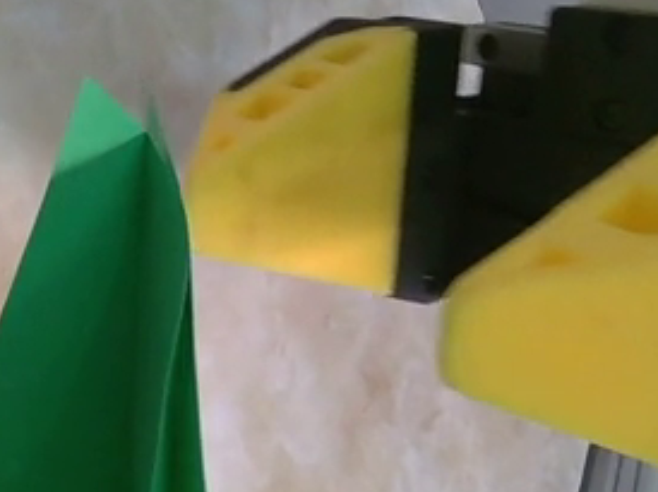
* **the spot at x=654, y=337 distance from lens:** 4.2 in.
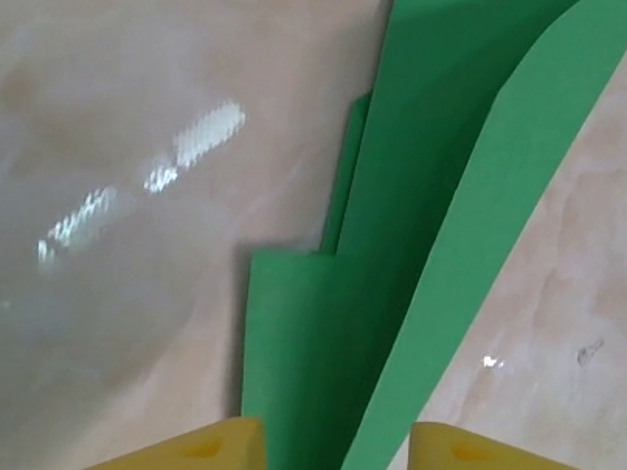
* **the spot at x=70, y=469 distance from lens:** 4.4 in.
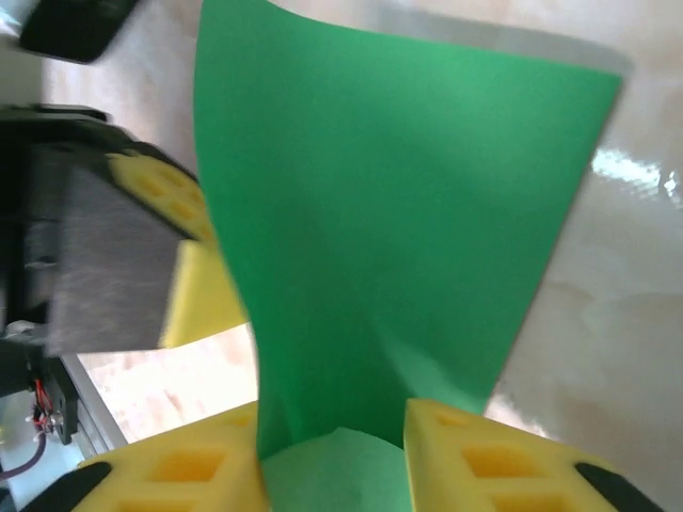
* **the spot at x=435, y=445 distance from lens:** 2.8 in.
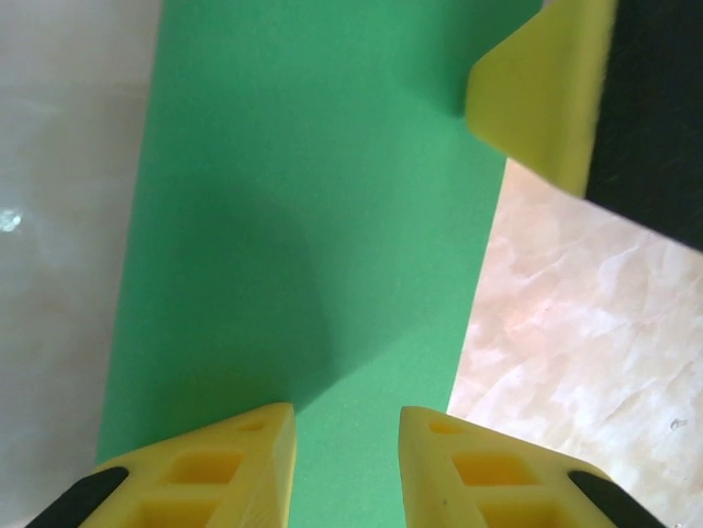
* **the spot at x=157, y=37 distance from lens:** 2.9 in.
